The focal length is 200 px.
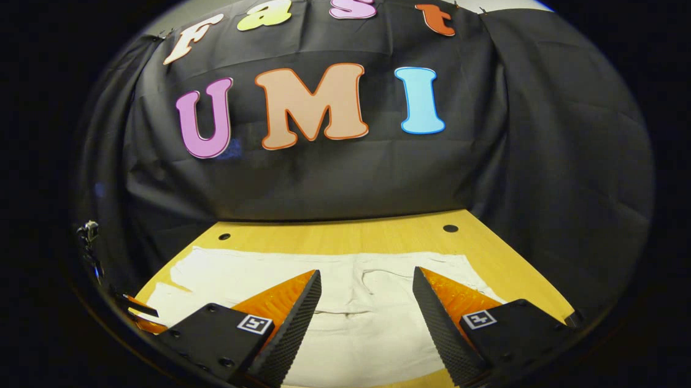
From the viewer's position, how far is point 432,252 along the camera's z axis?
0.465 m

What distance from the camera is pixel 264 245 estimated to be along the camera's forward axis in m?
0.576

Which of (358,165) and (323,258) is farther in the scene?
(358,165)

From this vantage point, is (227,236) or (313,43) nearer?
(313,43)

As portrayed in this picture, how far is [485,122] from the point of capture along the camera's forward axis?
0.557 metres

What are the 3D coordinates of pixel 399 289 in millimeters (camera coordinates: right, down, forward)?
(109, 233, 362)

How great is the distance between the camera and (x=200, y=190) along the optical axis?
2.122ft

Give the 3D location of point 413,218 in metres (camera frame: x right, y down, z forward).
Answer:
(0.240, 0.101, 0.664)

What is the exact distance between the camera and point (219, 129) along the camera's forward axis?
55.4 cm

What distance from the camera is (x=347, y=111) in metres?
0.562

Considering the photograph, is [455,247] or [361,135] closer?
[455,247]

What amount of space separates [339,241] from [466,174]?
51.7cm

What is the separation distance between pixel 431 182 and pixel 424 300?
589 mm

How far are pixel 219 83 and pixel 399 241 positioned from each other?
86.6 cm

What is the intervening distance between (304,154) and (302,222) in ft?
0.940

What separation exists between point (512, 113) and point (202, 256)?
1292 millimetres

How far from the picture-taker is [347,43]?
48.6 centimetres

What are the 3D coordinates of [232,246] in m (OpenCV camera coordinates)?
(-0.385, 0.200, 0.568)

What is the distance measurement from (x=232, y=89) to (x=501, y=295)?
100.4cm

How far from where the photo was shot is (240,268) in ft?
1.513

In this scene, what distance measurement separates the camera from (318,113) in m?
0.559
